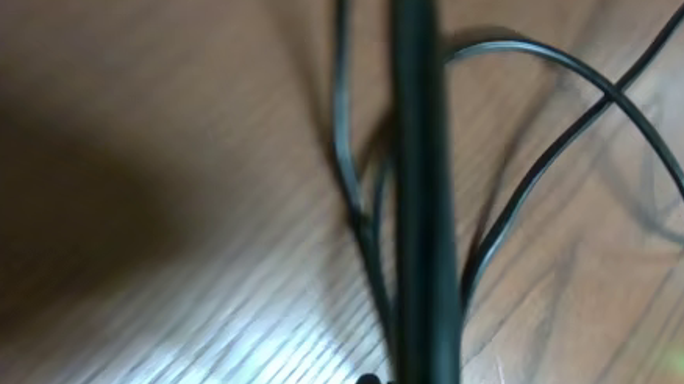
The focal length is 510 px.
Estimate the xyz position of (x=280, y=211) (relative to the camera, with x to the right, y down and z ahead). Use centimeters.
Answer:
(-1.7, 0.6, 14.4)

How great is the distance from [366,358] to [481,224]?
6.2cm

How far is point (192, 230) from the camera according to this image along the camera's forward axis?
134 mm

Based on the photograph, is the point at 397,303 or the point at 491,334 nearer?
the point at 397,303

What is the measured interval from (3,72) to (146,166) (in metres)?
0.03

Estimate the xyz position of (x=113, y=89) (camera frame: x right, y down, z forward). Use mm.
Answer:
(-52, -23, 127)

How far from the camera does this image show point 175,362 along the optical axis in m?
0.13

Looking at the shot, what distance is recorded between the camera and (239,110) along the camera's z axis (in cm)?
13.9

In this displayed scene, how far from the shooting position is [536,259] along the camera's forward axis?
188mm

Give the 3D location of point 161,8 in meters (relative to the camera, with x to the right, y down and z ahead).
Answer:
(-0.043, -0.044, 0.131)

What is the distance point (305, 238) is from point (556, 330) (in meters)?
0.12

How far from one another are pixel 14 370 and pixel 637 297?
233 millimetres

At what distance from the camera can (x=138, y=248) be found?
0.13 m

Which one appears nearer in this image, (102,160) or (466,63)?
(102,160)

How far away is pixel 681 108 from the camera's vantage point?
0.23m

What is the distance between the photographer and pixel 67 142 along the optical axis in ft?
0.40

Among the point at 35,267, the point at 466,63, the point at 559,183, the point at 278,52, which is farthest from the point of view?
the point at 559,183

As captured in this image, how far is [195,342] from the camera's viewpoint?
134 millimetres

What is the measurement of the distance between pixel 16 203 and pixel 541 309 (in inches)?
6.70

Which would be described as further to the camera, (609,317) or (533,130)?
(609,317)

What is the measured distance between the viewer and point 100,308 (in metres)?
0.12

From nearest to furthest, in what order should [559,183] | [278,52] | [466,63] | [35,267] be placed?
[35,267]
[278,52]
[466,63]
[559,183]

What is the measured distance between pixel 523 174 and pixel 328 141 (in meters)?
0.08
